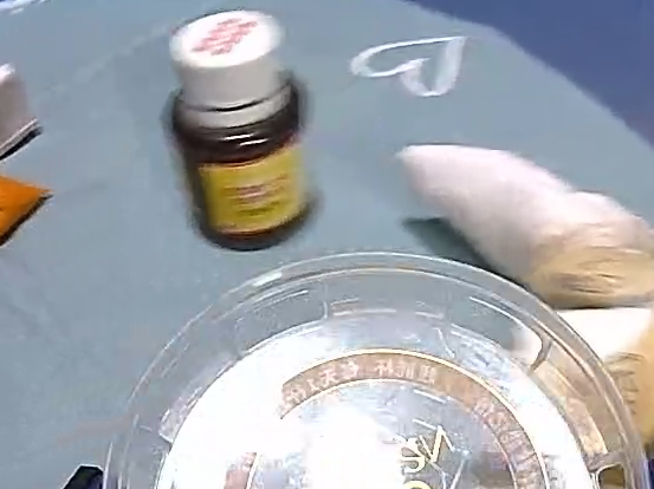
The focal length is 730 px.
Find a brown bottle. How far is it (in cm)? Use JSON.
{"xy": [235, 117], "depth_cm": 20.3}
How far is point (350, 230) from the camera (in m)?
0.243
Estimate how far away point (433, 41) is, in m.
0.312
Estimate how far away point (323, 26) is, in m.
0.321
